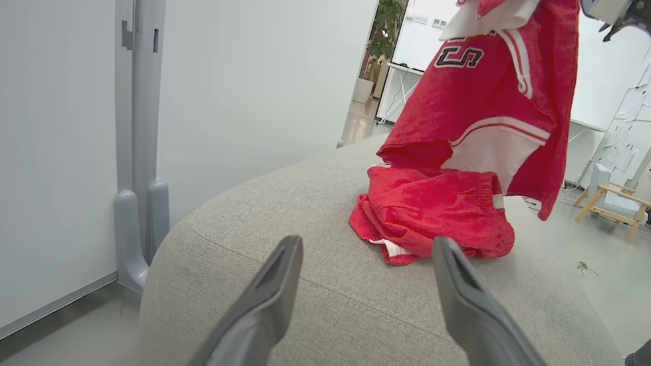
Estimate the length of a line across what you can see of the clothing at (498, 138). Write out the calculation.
Actual size ~ 19.8 cm
Edge pixels: (409, 99), (564, 167)
Size in the image = sqrt((564 - 409)**2 + (167 - 99)**2) = 169 px
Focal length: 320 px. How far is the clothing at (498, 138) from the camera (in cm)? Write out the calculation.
Distance from the camera = focal length * actual size / size in the image = 320 * 19.8 / 169 = 37.5 cm
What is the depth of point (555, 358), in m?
0.297
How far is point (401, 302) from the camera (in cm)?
30.8
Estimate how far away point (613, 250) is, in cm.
196.3
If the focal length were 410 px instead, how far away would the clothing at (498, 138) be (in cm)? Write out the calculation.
Distance from the camera = focal length * actual size / size in the image = 410 * 19.8 / 169 = 48.0 cm
